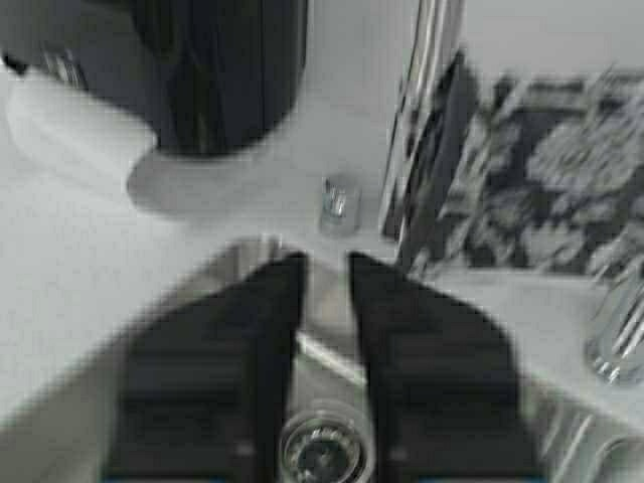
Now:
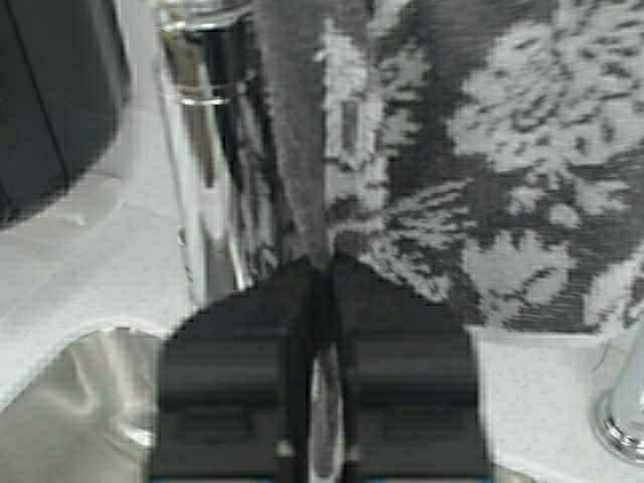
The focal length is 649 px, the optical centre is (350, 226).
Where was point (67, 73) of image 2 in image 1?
[288, 75]
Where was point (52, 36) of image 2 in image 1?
[287, 53]
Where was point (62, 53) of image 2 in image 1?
[289, 63]
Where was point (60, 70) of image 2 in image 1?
[286, 73]
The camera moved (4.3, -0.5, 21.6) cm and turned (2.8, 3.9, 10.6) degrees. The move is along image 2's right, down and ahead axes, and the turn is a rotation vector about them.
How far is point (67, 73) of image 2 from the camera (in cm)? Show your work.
Match in image 1: (288, 75)
Lens distortion: small
With the camera's turn undone = (288, 75) rotated by (-2.8, -3.9, -10.6) degrees = (220, 125)
Shift in x = 220 - 67 = 153 px
Pixels from centre = 220 - 350 = -130 px
Depth = (focal length * move right - pixels from centre * move ahead) / shift = (649 * 4.3 - (-130) * 21.6) / 153 = (2790.7 - (-2808)) / 153 = 5598.7 / 153 = 36.6 cm
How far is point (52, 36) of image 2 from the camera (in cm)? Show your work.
Match in image 1: (287, 53)
Lens distortion: small
With the camera's turn undone = (287, 53) rotated by (-2.8, -3.9, -10.6) degrees = (215, 103)
Shift in x = 215 - 52 = 163 px
Pixels from centre = 215 - 350 = -135 px
Depth = (focal length * move right - pixels from centre * move ahead) / shift = (649 * 4.3 - (-135) * 21.6) / 163 = (2790.7 - (-2916)) / 163 = 5706.7 / 163 = 35.0 cm
